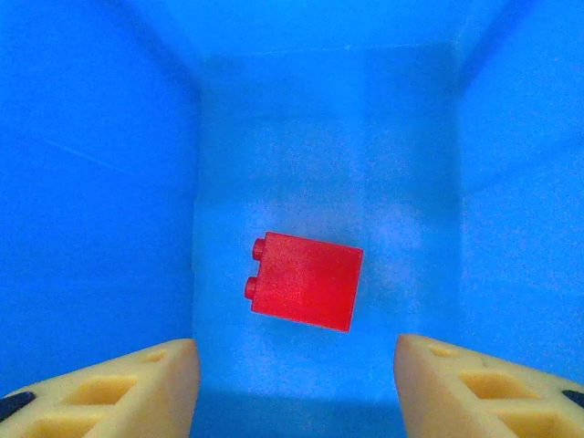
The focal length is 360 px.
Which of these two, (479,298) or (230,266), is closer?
(479,298)

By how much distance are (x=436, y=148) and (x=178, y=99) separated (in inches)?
4.65

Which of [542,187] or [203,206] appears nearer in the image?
[542,187]

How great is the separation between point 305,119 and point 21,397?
0.483 ft

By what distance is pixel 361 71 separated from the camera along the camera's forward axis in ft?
0.559

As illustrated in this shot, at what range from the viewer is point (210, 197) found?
0.176 metres

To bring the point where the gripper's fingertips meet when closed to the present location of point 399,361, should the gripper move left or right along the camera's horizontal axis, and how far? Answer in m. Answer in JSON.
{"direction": "right", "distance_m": 0.026}

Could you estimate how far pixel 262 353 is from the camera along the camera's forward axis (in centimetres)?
16.6

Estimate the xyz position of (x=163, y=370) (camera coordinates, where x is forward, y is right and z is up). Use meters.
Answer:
(0.072, -0.026, -0.031)

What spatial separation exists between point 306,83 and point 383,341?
127 mm

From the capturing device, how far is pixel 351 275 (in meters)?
0.133

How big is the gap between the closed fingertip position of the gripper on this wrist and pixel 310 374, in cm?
7.8

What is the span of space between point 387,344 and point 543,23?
132mm

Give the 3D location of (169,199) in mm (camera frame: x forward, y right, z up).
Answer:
(149, -52, 8)

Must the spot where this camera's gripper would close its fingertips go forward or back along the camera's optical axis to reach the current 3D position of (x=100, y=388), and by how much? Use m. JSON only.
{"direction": "back", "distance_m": 0.022}

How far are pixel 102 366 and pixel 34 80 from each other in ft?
0.227

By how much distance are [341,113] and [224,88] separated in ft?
0.197

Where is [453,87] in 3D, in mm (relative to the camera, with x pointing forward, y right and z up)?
(166, 75, 62)

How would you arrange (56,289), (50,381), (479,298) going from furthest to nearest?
(479,298), (56,289), (50,381)

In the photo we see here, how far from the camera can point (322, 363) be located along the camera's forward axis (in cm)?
16.3

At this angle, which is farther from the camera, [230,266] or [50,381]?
[230,266]

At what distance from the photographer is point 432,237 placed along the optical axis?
6.36 inches

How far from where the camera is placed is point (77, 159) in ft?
0.325

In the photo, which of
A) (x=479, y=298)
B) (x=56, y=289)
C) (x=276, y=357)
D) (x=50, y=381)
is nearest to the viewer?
(x=50, y=381)

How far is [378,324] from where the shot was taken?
161 millimetres

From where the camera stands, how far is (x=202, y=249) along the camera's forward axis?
174mm

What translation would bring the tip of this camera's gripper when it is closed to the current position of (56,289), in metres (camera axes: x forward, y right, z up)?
(0.001, -0.064, 0.017)
